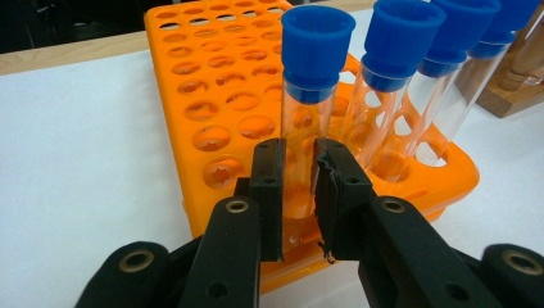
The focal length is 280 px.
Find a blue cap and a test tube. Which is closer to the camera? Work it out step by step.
Blue cap: at (318, 26), depth ≈ 5.8 cm
Test tube: at (512, 16), depth ≈ 7.9 cm
Comparison: 5.8 < 7.9
Closer to the camera: blue cap
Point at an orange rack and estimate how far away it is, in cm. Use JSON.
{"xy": [214, 36], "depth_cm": 20.4}
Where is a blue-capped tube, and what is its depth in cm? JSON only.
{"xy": [407, 22], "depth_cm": 6.0}
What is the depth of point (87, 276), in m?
0.135
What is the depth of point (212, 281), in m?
0.050
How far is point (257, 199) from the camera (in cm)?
7.7
